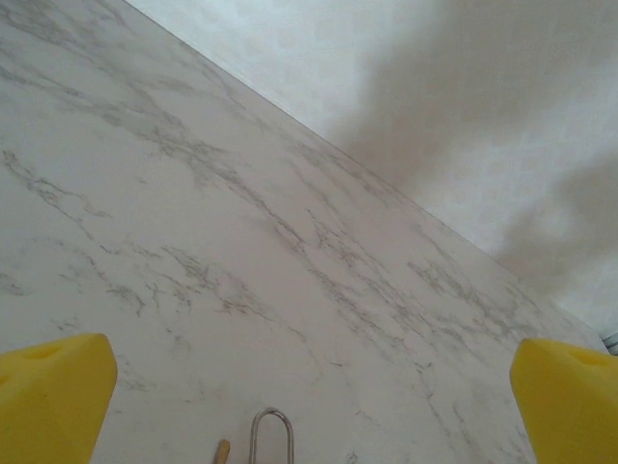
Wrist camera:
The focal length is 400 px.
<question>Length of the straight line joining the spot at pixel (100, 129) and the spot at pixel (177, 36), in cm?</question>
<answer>25.4 centimeters</answer>
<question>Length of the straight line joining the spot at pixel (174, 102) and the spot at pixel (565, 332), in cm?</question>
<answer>72.7 centimeters</answer>
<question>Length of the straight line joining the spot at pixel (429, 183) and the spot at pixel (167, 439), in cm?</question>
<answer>52.2 centimeters</answer>
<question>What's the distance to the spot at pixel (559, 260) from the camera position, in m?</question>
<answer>0.691 meters</answer>
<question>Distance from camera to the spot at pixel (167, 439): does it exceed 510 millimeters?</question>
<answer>Nope</answer>
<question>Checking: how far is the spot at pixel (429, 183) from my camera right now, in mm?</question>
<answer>620 millimeters</answer>
